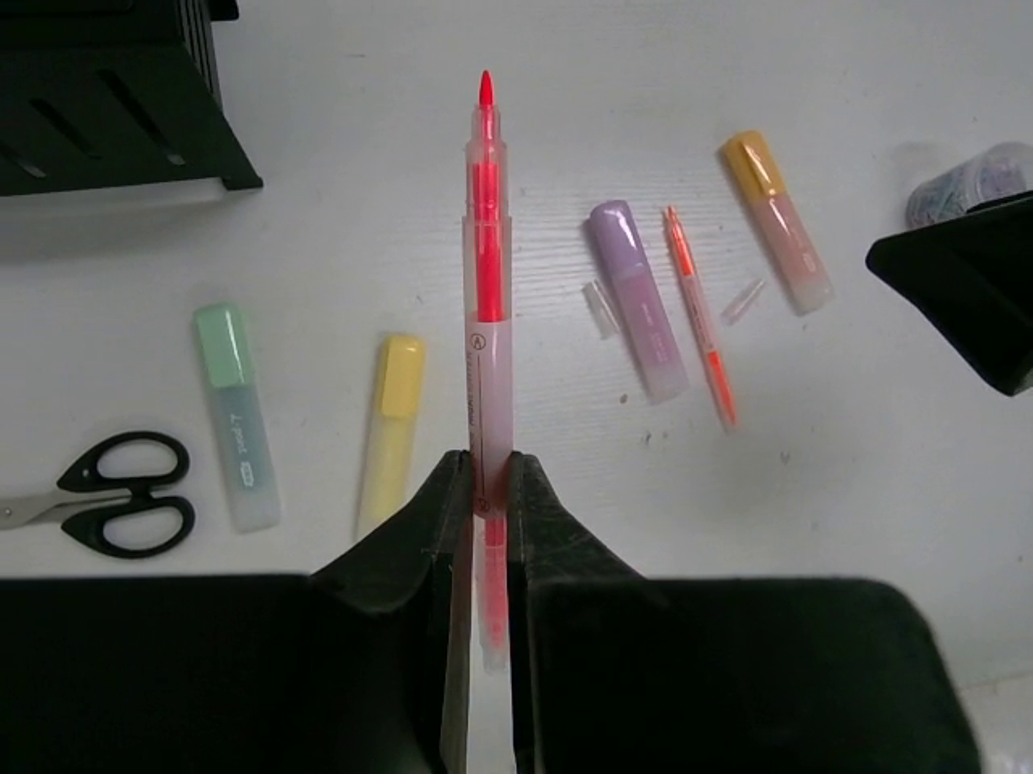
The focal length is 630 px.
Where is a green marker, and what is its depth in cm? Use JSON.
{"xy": [220, 323], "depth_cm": 32.6}
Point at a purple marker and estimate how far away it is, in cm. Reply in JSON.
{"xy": [610, 221], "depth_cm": 36.2}
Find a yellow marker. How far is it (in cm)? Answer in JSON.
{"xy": [399, 370], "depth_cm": 33.8}
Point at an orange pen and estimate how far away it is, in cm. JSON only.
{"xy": [690, 281], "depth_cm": 37.8}
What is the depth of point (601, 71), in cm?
38.8
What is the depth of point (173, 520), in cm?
32.4
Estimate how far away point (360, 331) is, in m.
0.350
